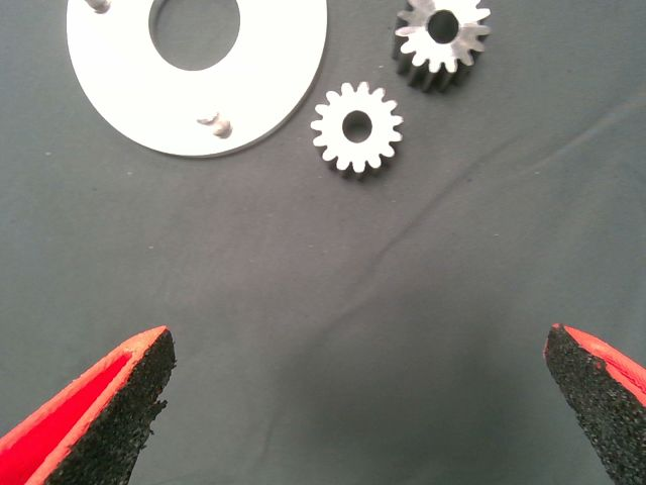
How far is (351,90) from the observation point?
0.597 feet

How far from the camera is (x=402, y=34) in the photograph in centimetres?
17.7

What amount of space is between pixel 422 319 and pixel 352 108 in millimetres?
111

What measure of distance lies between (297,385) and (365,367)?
38 millimetres

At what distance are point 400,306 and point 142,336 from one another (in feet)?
0.460

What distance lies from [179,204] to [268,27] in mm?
102

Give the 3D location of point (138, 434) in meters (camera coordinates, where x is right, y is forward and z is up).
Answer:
(-0.039, 0.080, -0.038)

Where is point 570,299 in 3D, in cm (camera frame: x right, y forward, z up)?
(12.6, 19.9, -2.6)

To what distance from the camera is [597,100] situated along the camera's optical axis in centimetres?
19.4

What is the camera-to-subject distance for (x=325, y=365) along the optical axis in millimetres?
207

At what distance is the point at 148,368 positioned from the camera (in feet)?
0.277

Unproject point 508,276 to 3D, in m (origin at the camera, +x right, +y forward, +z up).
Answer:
(0.094, 0.200, -0.014)

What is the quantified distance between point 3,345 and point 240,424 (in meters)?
0.141

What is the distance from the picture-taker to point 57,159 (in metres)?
0.210

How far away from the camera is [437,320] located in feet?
0.665

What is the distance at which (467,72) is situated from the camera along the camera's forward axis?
18.7 centimetres

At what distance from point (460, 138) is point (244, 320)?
0.484 ft

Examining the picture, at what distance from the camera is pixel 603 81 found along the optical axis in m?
0.194
